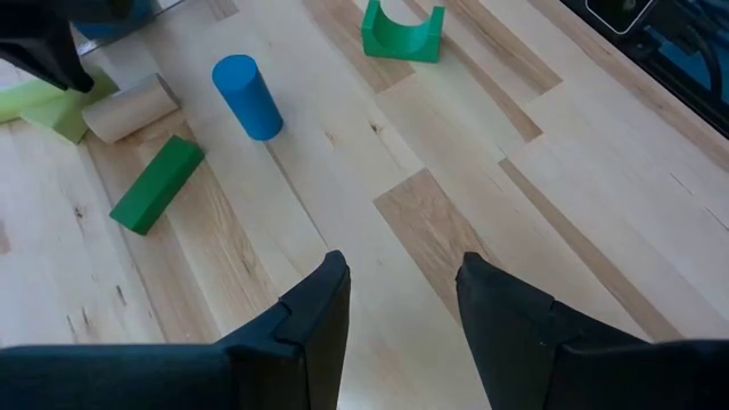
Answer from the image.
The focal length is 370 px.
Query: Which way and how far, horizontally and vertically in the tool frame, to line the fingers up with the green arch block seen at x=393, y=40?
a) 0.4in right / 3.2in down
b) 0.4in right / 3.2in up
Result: b)
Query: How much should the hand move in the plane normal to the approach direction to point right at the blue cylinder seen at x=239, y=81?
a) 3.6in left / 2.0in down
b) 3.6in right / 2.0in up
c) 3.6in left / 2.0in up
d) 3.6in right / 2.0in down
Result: c)
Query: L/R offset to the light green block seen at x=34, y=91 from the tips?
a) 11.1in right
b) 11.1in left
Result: b)
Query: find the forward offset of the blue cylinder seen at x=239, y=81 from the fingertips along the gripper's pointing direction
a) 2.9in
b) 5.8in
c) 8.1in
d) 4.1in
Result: b)
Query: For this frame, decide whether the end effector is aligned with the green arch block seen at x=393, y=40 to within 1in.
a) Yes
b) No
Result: b)
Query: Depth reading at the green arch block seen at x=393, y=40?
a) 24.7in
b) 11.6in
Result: b)
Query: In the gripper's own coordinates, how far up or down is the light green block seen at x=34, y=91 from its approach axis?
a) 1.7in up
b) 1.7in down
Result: a)
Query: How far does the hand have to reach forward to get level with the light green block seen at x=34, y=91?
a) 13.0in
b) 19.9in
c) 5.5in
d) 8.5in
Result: d)
